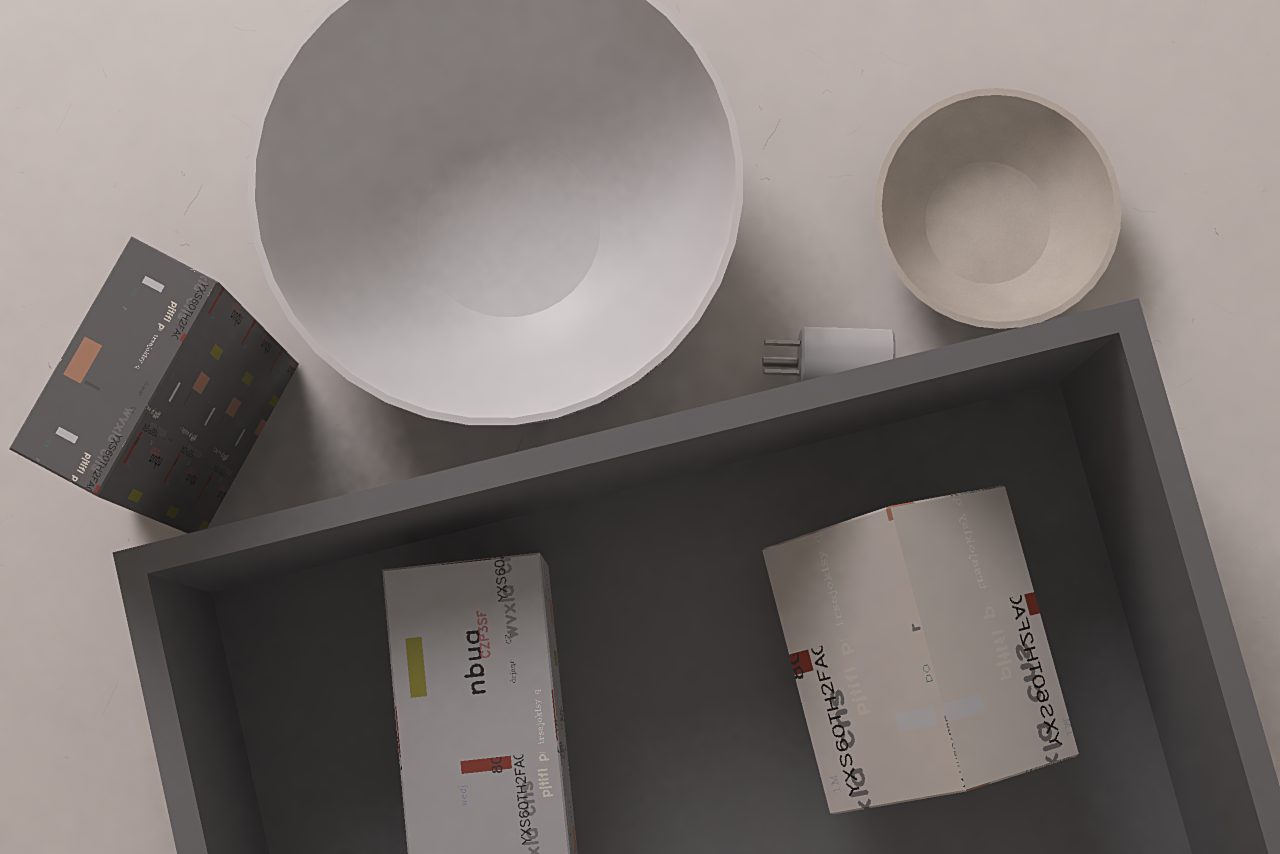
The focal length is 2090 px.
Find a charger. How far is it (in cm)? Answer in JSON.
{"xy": [831, 351], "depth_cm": 88.1}
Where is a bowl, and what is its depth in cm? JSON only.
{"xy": [998, 208], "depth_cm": 91.9}
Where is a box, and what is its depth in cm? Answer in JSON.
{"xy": [919, 651], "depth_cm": 79.6}
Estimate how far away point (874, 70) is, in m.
0.93
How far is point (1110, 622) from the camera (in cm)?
89.4
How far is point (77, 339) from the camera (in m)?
0.74
